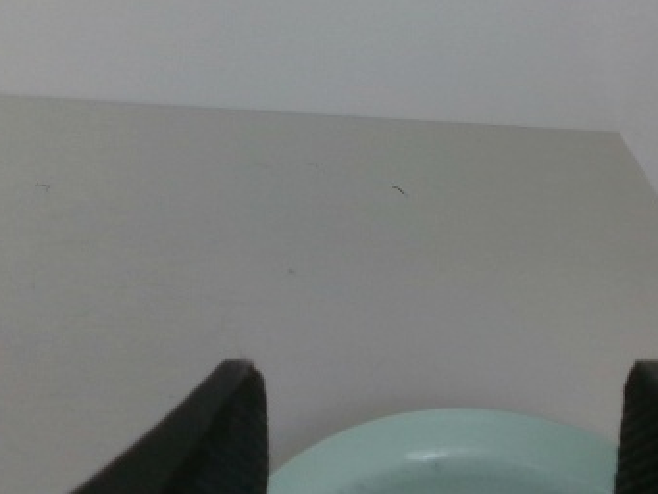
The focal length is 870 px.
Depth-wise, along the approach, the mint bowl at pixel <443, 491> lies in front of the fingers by 0.165 m.
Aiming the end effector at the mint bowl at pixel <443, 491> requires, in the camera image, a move down.
